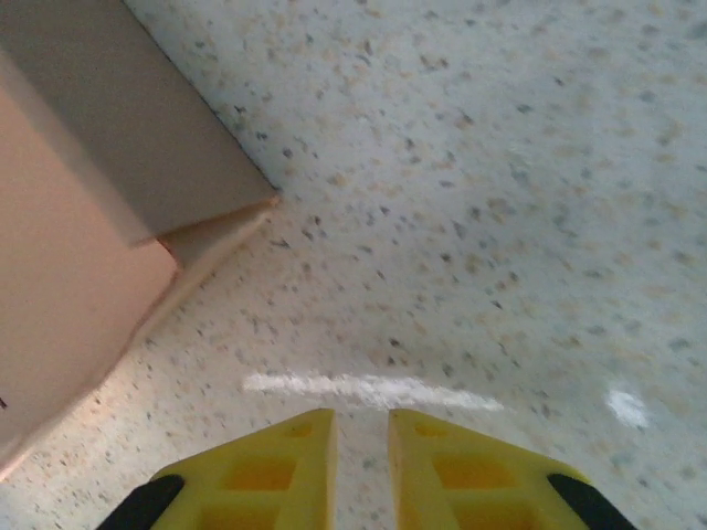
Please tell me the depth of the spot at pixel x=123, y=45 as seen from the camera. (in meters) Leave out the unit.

0.096

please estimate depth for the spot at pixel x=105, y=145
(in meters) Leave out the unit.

0.076

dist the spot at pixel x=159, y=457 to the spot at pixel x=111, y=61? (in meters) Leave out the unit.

0.124

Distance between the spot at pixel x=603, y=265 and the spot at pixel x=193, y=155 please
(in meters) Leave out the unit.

0.089

